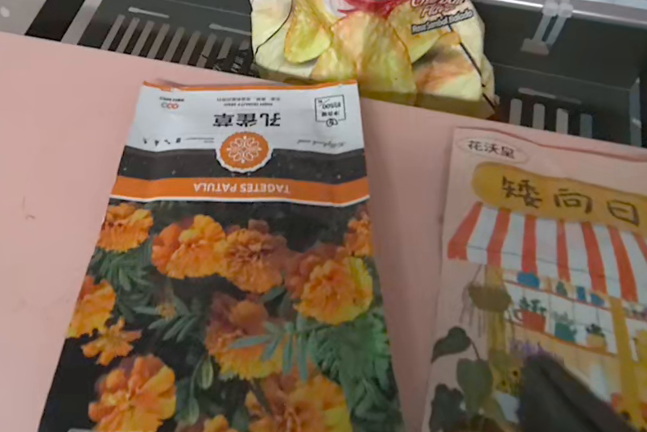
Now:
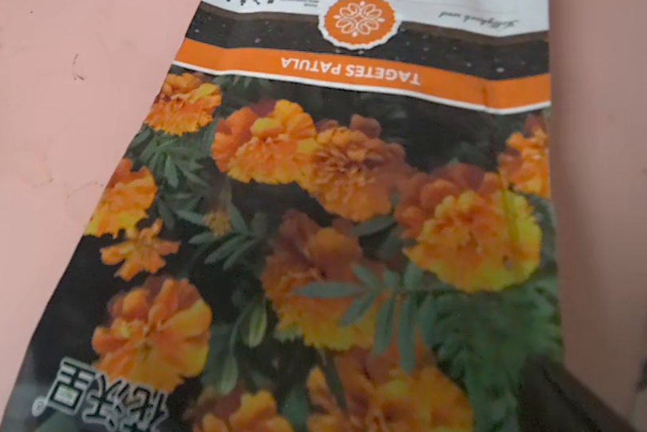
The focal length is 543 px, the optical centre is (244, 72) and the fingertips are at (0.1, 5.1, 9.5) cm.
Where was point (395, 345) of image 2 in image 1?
[296, 367]
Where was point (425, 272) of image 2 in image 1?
[308, 318]
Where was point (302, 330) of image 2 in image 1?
[237, 370]
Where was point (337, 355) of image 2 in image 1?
[262, 381]
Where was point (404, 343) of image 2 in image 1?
[301, 364]
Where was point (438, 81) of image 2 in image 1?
[301, 188]
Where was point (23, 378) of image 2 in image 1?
out of view
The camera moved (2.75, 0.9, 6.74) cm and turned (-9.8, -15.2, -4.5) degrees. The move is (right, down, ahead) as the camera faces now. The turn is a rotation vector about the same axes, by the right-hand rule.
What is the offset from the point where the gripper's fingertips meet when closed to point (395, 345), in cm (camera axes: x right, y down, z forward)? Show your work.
Match in image 1: (296, 367)
Lens distortion: small, but non-square pixels can throw off triangulation
Depth ≈ 11.3 cm
Right of the camera ≈ 3.1 cm
Down from the camera ≈ 5.3 cm
Offset = (right, down, depth) - fingertips = (3.1, 5.3, 11.3) - (0.1, 5.1, 9.5) = (3.0, 0.2, 1.8) cm
If I closed now, would that point be between the fingertips? no
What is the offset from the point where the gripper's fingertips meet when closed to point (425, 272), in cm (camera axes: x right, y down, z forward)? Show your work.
Match in image 1: (308, 318)
Lens distortion: small, but non-square pixels can throw off triangulation
Depth ≈ 12.1 cm
Right of the camera ≈ 4.0 cm
Down from the camera ≈ 4.2 cm
Offset = (right, down, depth) - fingertips = (4.0, 4.2, 12.1) - (0.1, 5.1, 9.5) = (3.9, -0.9, 2.6) cm
If I closed now, would that point be between the fingertips? no
